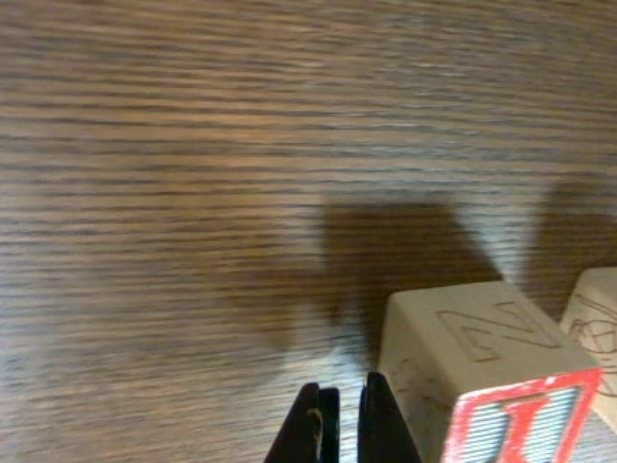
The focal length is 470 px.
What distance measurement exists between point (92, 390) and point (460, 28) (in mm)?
97

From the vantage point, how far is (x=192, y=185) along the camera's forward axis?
8.1 cm

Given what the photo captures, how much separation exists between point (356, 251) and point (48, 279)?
0.184 ft

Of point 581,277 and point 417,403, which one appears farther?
point 581,277

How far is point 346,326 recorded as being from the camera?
10.2 cm

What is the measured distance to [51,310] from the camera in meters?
0.085

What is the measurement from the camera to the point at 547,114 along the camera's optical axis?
9.1 centimetres

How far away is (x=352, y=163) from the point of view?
0.283 feet

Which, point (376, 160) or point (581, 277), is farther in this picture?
point (581, 277)

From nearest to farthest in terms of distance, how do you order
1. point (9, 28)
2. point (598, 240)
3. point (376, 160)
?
1. point (9, 28)
2. point (376, 160)
3. point (598, 240)

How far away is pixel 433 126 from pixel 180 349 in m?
0.066

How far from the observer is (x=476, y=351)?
8.4 centimetres

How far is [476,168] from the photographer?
9.2 centimetres

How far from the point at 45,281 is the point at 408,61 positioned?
0.074 m

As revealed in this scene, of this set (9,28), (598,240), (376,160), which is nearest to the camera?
(9,28)

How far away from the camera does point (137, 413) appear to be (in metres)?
0.099

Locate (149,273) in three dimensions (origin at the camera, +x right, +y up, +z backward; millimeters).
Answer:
(-29, -8, -86)

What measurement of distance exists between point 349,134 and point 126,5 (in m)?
0.040

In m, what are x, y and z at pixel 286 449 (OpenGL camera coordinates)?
(-0.003, -0.032, -0.068)

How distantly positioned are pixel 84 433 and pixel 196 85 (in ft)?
0.245

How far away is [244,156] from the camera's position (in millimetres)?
81

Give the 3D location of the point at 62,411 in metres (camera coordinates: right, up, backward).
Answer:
(-0.049, -0.036, -0.095)
